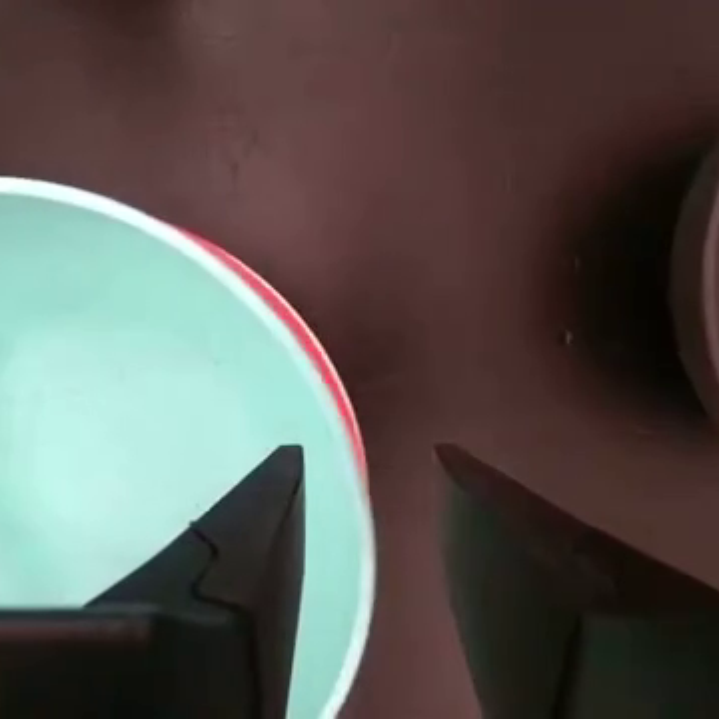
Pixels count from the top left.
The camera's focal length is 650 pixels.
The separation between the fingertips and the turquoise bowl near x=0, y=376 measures 141 millimeters.
